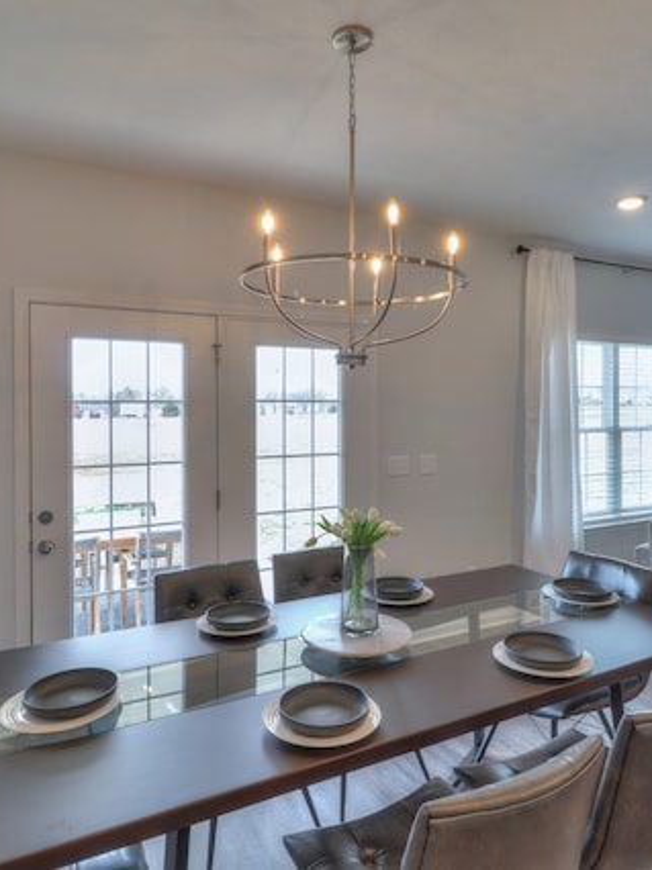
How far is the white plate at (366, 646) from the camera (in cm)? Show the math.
Edges: (301, 636), (412, 636)
Actual size ≈ 33.8 cm
Apparent size = 412 − 301 = 111 px
Focal length ≈ 620 px
Depth = focal length × actual size ÷ apparent size = 620 × 33.8 ÷ 111 = 188.8 cm
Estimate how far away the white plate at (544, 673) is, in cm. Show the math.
Edges: (491, 653), (593, 667)
Actual size ≈ 28.5 cm
Apparent size = √((593 − 491)² + (667 − 653)²) = 103 px
Depth = focal length × actual size ÷ apparent size = 620 × 28.5 ÷ 103 = 171.6 cm
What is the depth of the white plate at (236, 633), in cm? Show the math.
Edges: (194, 627), (274, 627)
Actual size ≈ 25.5 cm
Apparent size = 274 − 194 = 80 px
Depth = focal length × actual size ÷ apparent size = 620 × 25.5 ÷ 80 = 197.6 cm
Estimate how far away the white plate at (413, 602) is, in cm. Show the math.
Edges: (383, 605), (434, 591)
Actual size ≈ 19.6 cm
Apparent size = √((434 − 383)² + (605 − 591)²) = 53 px
Depth = focal length × actual size ÷ apparent size = 620 × 19.6 ÷ 53 = 229.3 cm
